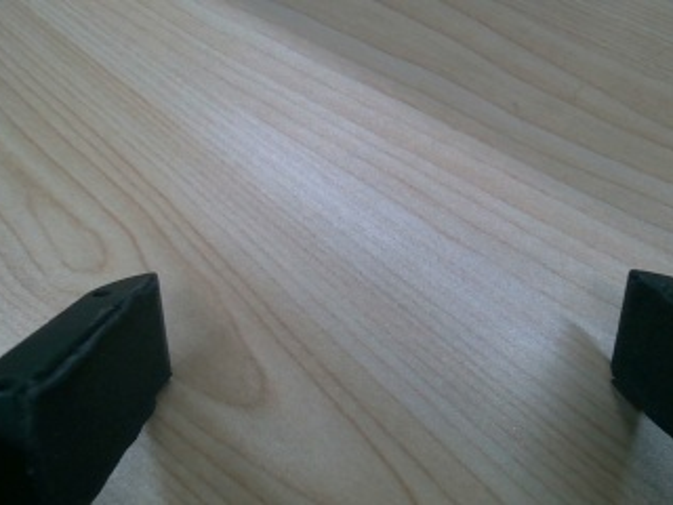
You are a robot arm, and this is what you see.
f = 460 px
1. How far is the spot at pixel (x=547, y=436) to the spot at pixel (x=116, y=209)?
[A] 2.3 inches
[B] 8.6 inches
[C] 4.5 inches
[D] 1.2 inches
[C] 4.5 inches
2. Which is the more faraway one, the spot at pixel (x=261, y=209) or the spot at pixel (x=547, y=436)?
[A] the spot at pixel (x=547, y=436)
[B] the spot at pixel (x=261, y=209)
[B] the spot at pixel (x=261, y=209)
3. Straight-line distance, the spot at pixel (x=32, y=245) to the spot at pixel (x=1, y=381)?
[A] 4.2 inches
[B] 2.9 inches
[B] 2.9 inches
4. Not the pixel distance, the real one: how far is the spot at pixel (x=171, y=146) from the spot at pixel (x=261, y=209)?
[A] 0.9 inches
[B] 1.3 inches
[C] 1.9 inches
[B] 1.3 inches
5. How far away from the viewer does the spot at pixel (x=32, y=245) sit?
[A] 4.5 inches
[B] 3.2 inches
[A] 4.5 inches
